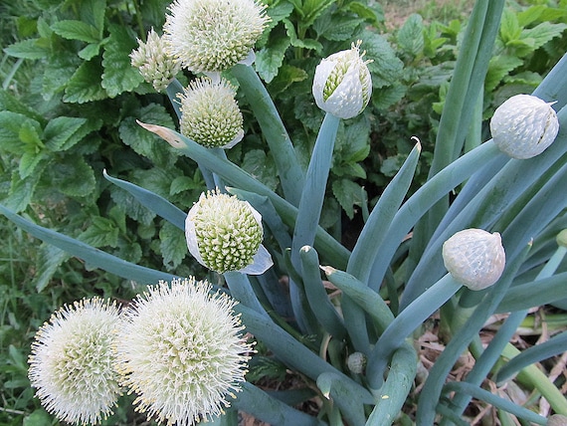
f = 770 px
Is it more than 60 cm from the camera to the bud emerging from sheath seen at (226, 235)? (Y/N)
N
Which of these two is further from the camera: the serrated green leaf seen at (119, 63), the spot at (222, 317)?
The serrated green leaf seen at (119, 63)
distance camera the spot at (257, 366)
41.4 cm
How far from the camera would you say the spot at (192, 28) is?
36.3 cm
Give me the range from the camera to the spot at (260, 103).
39.2 cm
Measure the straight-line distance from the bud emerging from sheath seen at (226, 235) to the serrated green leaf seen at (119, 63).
21.9 cm
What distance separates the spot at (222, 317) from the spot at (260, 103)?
11.6 cm
